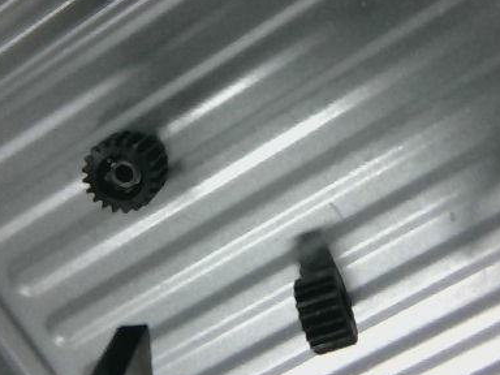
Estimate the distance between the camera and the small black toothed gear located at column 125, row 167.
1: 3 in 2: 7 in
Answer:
2
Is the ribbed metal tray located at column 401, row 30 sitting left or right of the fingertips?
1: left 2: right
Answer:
2
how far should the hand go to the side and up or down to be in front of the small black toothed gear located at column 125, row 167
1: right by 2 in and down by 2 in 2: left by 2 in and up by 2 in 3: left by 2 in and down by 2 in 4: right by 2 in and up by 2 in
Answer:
2
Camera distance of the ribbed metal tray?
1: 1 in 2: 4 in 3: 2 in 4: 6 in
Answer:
4
